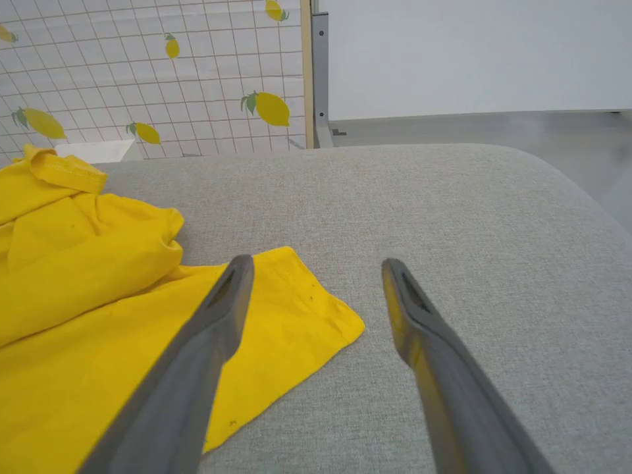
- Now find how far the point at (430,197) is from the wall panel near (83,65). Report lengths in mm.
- around 807 millimeters
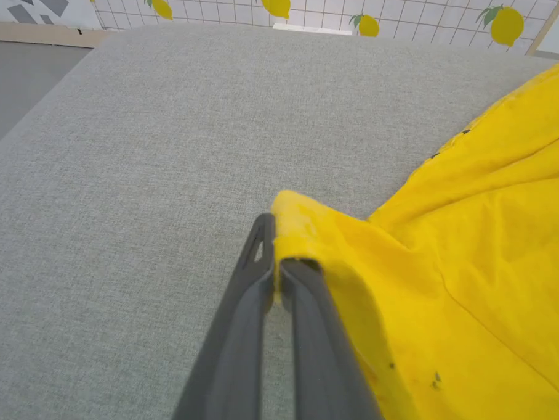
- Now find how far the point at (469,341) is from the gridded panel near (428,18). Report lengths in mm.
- around 844 millimeters
